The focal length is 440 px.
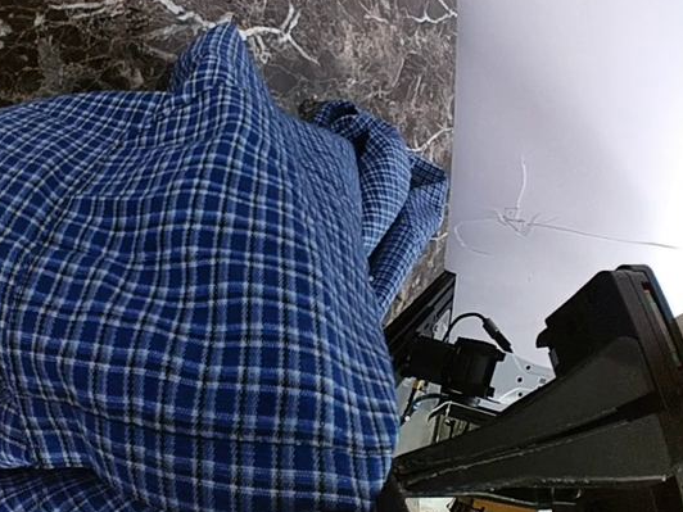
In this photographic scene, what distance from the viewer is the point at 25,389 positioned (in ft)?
0.246

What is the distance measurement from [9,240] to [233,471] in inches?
2.88

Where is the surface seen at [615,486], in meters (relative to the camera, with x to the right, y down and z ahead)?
(0.075, 0.064, 0.094)

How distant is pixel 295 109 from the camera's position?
0.320 m

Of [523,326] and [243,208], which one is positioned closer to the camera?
[243,208]

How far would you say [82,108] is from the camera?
12.5cm

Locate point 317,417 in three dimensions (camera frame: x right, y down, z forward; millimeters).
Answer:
(-4, 29, 75)

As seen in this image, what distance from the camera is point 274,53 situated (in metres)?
0.285

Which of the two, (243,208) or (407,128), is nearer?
(243,208)

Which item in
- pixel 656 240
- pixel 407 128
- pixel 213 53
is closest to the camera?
pixel 213 53

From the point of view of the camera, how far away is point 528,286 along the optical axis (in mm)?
720

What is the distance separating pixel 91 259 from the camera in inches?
3.50

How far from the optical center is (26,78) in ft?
0.495

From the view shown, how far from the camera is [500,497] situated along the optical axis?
129 mm

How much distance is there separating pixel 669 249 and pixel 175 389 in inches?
29.17

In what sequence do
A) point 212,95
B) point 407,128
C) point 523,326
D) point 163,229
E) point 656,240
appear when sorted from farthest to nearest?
point 523,326
point 656,240
point 407,128
point 212,95
point 163,229

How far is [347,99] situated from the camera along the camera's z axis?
375mm

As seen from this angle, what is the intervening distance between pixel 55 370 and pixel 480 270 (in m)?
0.749

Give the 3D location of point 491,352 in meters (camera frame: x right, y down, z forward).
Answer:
(0.189, 0.122, 0.527)

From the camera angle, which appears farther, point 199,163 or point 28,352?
point 199,163

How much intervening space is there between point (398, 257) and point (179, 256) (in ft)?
0.813

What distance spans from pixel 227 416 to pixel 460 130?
2.240 feet

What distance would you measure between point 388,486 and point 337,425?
20mm
